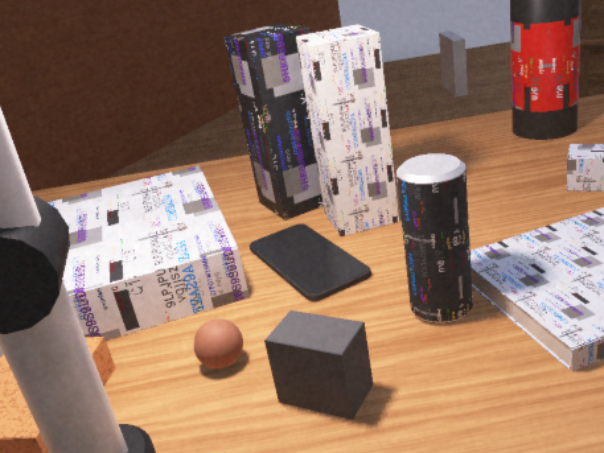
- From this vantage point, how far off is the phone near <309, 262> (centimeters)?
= 63.9
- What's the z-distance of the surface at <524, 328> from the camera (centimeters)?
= 50.0
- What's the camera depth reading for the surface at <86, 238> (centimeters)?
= 66.3
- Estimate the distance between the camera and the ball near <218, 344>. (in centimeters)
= 50.1
